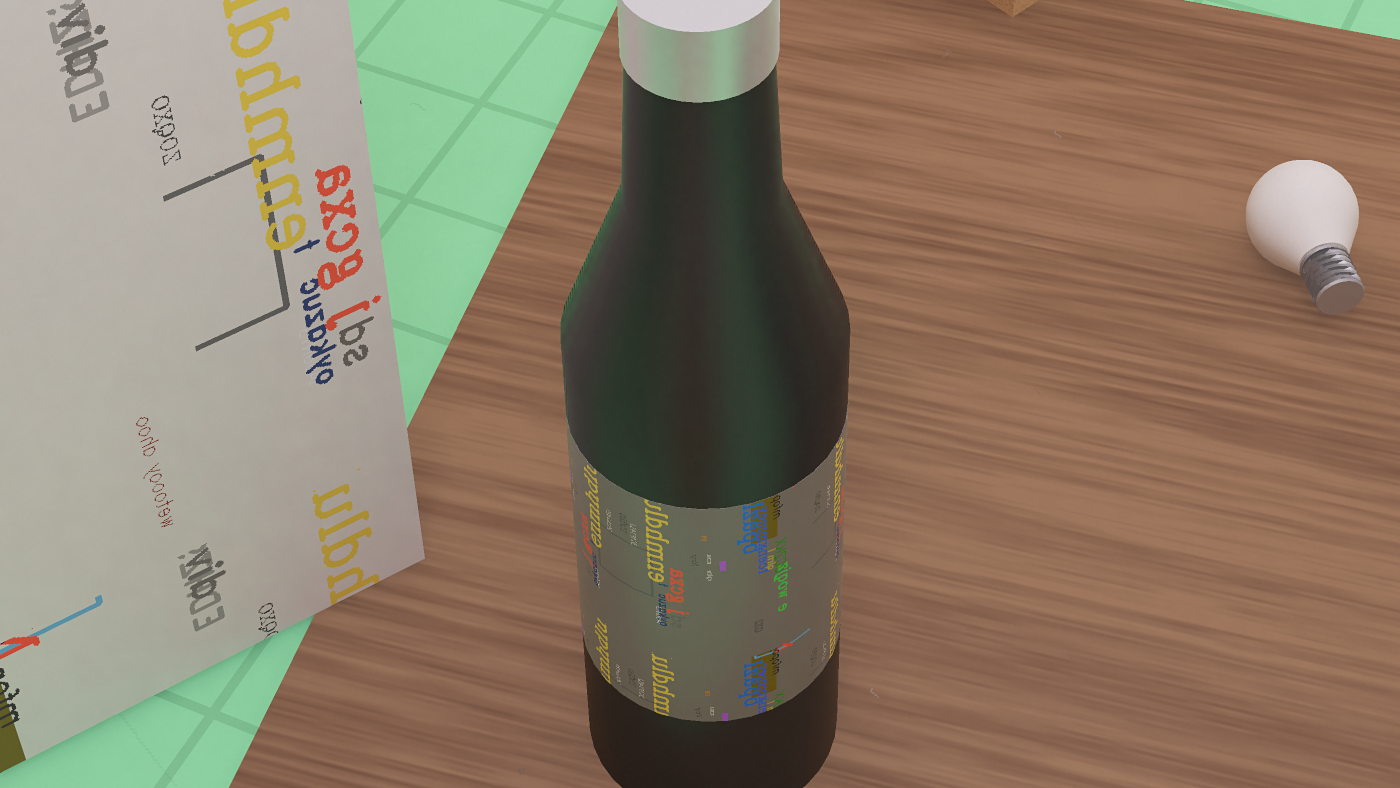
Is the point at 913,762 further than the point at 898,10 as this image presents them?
No

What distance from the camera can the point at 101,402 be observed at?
24.79 inches

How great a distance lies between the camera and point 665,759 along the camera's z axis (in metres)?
0.665

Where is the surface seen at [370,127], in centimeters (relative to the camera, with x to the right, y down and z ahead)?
(-9.6, -7.8, 84.4)

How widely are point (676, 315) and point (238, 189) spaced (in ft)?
0.355

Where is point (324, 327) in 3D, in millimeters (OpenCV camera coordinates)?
(-85, -15, 655)

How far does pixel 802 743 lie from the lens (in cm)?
67.1

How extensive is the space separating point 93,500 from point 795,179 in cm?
25.4

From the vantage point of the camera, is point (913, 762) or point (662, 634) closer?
point (662, 634)

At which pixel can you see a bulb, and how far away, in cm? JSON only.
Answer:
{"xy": [1308, 229], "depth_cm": 77.4}

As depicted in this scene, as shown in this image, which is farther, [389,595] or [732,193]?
[389,595]

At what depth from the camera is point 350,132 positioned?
62.0 centimetres

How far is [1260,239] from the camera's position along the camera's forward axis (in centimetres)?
78.4

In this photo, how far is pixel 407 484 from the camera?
2.327 ft

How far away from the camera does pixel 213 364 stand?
642 mm

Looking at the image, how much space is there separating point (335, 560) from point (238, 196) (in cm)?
12.9

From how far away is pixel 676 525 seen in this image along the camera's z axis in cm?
59.9

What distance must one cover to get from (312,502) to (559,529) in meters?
0.074
